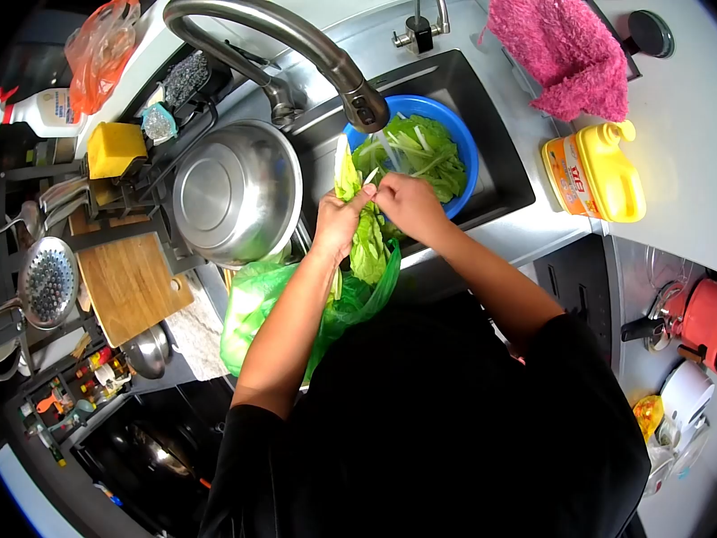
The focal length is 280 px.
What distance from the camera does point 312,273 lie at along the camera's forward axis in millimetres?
383

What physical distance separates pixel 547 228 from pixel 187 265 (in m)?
0.785

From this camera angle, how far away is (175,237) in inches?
22.89

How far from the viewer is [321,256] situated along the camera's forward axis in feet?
1.271

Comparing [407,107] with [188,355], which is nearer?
[407,107]

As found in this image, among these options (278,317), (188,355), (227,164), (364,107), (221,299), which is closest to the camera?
(364,107)

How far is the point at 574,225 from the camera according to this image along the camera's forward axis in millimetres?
435

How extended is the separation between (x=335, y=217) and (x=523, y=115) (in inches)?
17.02

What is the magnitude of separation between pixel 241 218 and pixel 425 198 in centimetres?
32.0

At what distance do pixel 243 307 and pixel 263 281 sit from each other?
7.5 centimetres

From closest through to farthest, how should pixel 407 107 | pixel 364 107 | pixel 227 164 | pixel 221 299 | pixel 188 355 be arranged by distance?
pixel 364 107, pixel 227 164, pixel 407 107, pixel 221 299, pixel 188 355

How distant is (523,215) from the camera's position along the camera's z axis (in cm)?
46.5

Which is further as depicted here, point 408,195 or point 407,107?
point 407,107

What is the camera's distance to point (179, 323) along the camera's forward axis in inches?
26.76

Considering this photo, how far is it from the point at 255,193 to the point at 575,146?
0.536m

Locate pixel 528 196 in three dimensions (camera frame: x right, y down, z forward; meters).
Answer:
(0.340, -0.148, 0.465)

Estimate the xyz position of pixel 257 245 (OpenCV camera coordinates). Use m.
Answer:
(-0.204, -0.048, 0.529)

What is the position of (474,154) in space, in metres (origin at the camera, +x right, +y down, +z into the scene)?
(0.257, -0.259, 0.544)

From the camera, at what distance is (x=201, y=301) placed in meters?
0.641

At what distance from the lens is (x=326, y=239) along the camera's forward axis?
38.9 cm

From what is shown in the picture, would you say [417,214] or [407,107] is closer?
[417,214]

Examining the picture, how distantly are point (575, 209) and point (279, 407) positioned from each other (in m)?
0.650

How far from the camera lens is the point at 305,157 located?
0.690 meters
